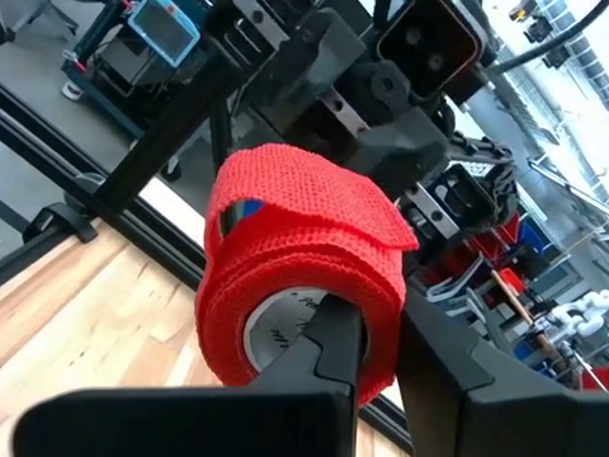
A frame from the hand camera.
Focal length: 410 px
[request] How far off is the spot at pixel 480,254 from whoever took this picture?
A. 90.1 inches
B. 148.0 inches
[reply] B.
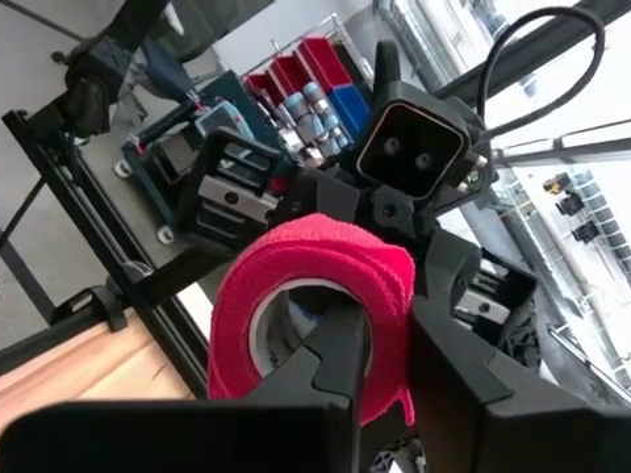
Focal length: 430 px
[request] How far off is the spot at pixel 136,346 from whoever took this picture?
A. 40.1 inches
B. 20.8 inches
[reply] B.
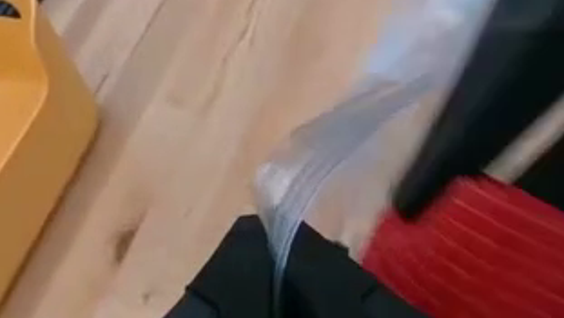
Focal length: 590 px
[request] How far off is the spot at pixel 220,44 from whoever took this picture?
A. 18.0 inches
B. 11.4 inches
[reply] A.
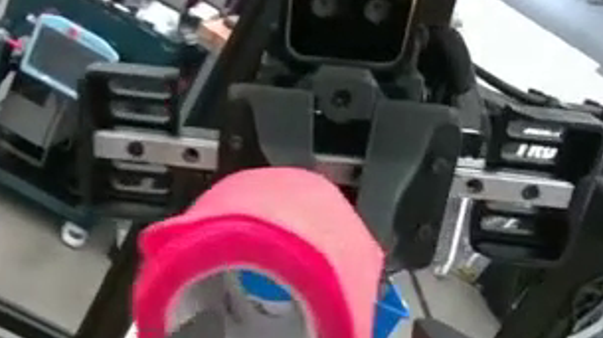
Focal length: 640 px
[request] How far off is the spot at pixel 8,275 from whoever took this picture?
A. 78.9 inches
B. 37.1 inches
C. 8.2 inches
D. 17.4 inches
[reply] A.
